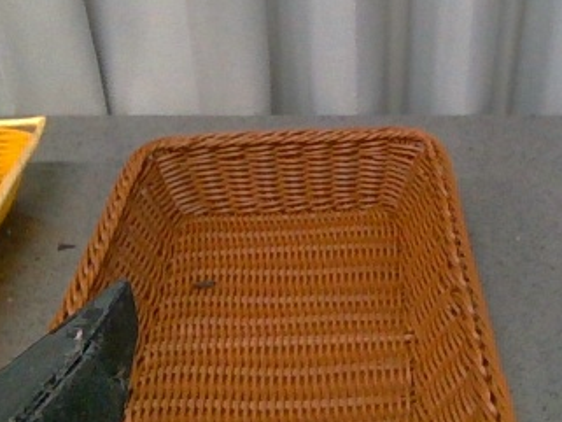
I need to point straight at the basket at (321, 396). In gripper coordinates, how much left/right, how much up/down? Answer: Left: 2.8 centimeters / down: 26.2 centimeters.
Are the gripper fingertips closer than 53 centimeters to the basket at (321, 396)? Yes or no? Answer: Yes.
